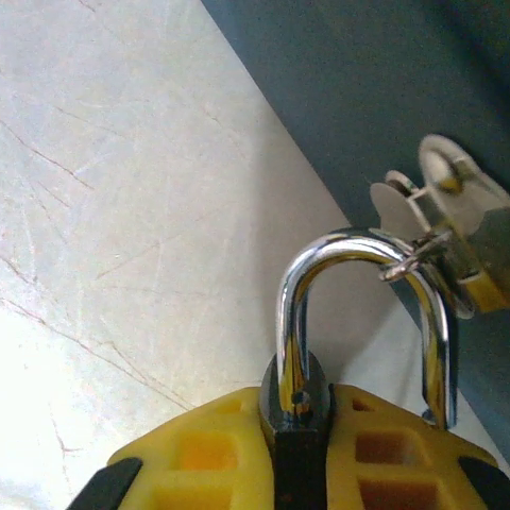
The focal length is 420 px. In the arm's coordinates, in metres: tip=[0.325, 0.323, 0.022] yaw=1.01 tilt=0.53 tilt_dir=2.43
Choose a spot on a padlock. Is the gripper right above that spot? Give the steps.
Padlock: pixel (296, 426)
Going straight down, the gripper lands at: (298, 413)
Error right in the picture ≈ -0.002 m
Error up in the picture ≈ 0.005 m (measured parallel to the ground, though from here the point appears below the landing spot)
Picture right, in the arm's axes = (cos(yaw), sin(yaw)) = (cos(1.01), sin(1.01)) = (0.532, 0.847)
Picture up, in the arm's axes = (-sin(yaw), cos(yaw)) = (-0.847, 0.532)
Move = error right * picture right + error up * picture up = -0.002 * (0.532, 0.847) + 0.005 * (-0.847, 0.532) = (-0.005, 0.001) m
Goal = tip + move = (0.325, 0.323) + (-0.005, 0.001) = (0.320, 0.324) m
Distance to move = sqrt((-0.005)^2 + 0.001^2) = 0.005 m
Lined up (within 0.02 m)? 0.005 < 0.02, so yes
